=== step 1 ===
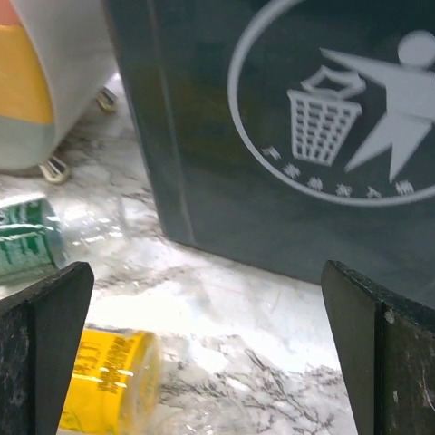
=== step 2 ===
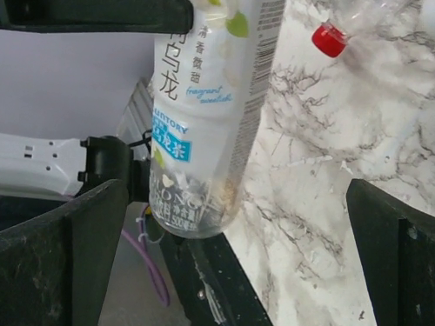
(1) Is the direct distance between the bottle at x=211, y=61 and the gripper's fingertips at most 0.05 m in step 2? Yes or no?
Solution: No.
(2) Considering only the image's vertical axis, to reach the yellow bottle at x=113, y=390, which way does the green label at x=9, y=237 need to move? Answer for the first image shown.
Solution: Down.
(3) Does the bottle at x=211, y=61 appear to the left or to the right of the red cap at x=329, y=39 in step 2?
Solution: Left.
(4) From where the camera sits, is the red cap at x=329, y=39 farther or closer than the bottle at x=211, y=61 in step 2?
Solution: Farther.
